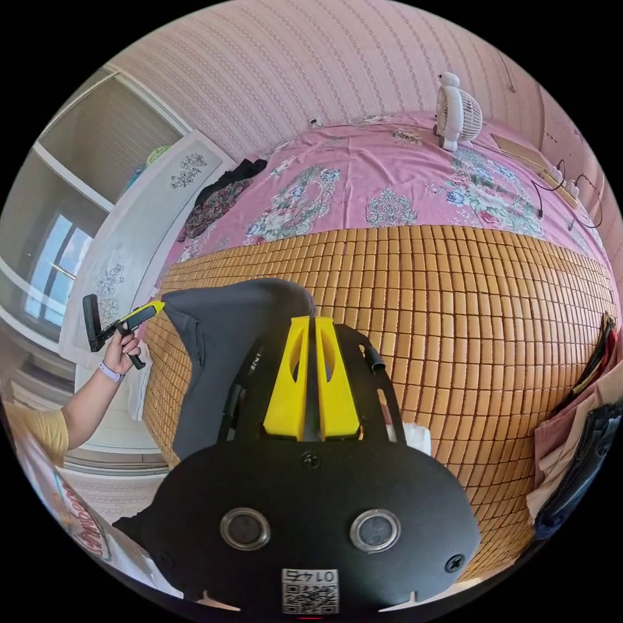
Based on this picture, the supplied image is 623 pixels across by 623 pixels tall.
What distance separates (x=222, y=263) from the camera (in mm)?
558

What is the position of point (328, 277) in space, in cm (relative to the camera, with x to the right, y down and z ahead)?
(3.3, -8.2, 35.8)

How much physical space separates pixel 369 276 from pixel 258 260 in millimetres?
313

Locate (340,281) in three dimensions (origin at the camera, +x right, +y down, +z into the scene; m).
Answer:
(0.054, -0.071, 0.340)

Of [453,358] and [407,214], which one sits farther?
[407,214]

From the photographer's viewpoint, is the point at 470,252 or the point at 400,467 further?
the point at 470,252

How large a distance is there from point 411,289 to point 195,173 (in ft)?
5.256

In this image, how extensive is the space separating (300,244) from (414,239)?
26.2 centimetres

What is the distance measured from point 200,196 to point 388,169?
3.604 ft

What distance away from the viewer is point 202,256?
0.672 m

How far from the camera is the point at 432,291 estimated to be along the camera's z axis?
0.259 metres

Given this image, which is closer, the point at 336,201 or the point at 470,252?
the point at 470,252

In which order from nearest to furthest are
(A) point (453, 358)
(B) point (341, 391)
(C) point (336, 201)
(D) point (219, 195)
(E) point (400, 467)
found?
1. (E) point (400, 467)
2. (B) point (341, 391)
3. (A) point (453, 358)
4. (C) point (336, 201)
5. (D) point (219, 195)

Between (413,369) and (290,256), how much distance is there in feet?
1.176

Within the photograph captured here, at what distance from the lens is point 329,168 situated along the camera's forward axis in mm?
524

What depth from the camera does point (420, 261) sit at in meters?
0.283

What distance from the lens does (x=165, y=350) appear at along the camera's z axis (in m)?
0.565

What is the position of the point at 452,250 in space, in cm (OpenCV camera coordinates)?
(26.1, -12.6, 26.4)

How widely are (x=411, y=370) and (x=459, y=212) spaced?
0.357 metres

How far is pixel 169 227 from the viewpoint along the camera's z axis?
0.886m

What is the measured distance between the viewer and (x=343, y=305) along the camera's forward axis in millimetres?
320

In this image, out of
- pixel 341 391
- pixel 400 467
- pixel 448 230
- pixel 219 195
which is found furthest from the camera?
pixel 219 195

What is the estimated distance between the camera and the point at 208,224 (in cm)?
77.9
